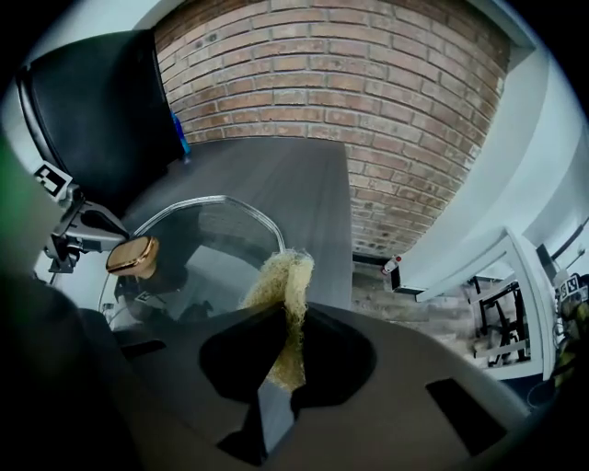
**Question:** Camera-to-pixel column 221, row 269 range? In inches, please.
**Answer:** 5.8

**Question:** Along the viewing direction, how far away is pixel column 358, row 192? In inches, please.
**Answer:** 23.2

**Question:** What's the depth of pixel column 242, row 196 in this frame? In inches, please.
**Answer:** 9.3

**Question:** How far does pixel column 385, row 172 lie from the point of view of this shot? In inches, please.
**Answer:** 19.0

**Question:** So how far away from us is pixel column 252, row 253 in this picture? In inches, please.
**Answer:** 6.3

